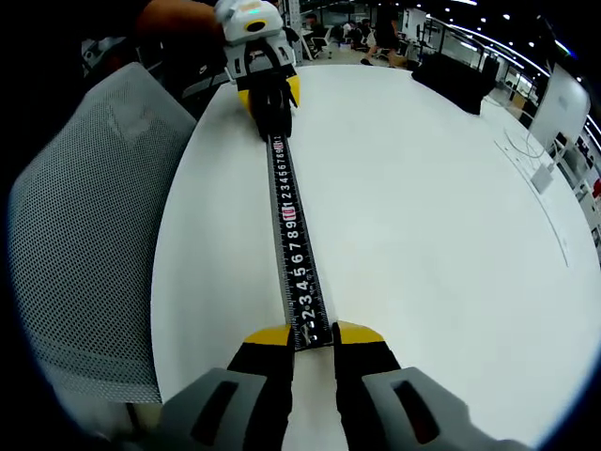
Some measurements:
How far away does the black tape measure sit from the point where this was shot?
13.3 centimeters
teleop here, will the black tape measure fit between the pads at 1.4 centimeters open?
nope
